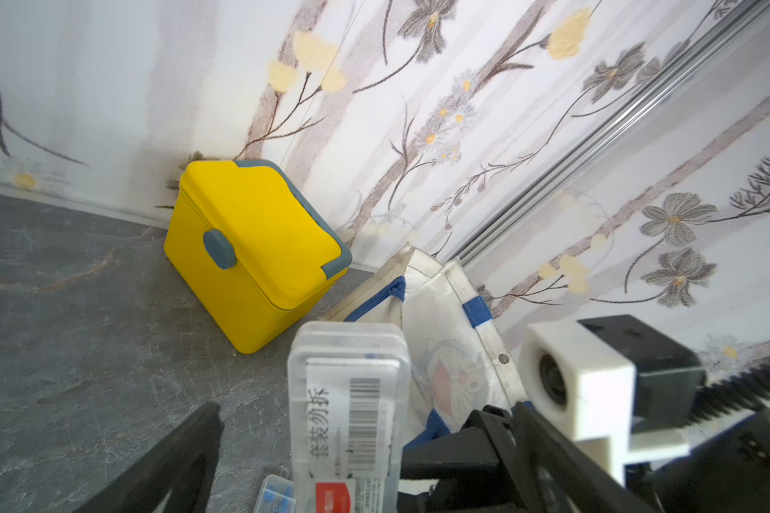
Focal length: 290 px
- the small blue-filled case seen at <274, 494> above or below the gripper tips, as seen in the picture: below
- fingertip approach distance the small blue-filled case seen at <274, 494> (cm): 11
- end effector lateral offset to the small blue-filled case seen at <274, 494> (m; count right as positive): -0.10
